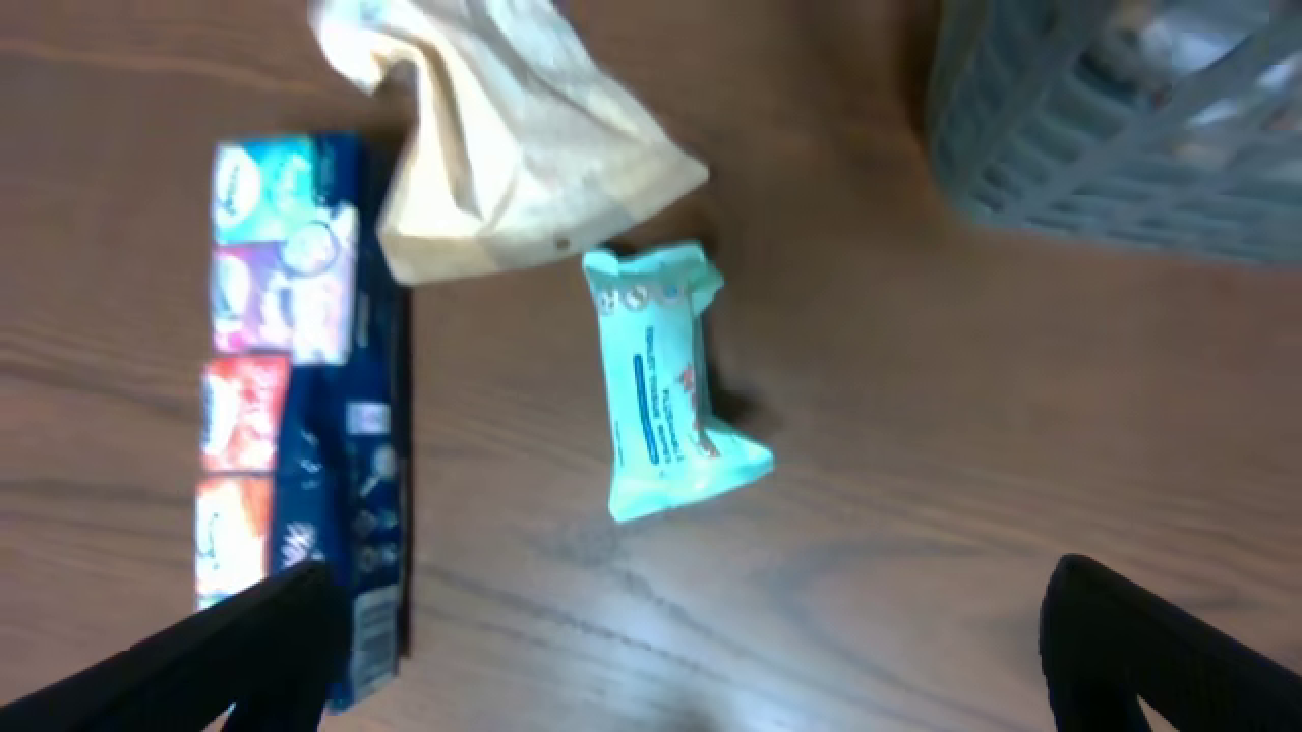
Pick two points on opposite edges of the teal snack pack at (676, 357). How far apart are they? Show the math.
Real span ≈ 11.9 cm
Endpoints: (664, 247), (692, 502)
Span in the image = √((692 - 664)² + (502 - 247)²) = 257 px
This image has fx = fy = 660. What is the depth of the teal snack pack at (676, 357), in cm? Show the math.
Depth = focal length · real span / span in the image = 660 · 11.9 / 257 = 30.6 cm
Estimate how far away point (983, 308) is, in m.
0.323
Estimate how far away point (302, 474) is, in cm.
29.2
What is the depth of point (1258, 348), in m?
0.307
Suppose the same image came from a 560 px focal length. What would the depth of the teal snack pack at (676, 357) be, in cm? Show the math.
Depth = focal length · real span / span in the image = 560 · 11.9 / 257 = 25.9 cm
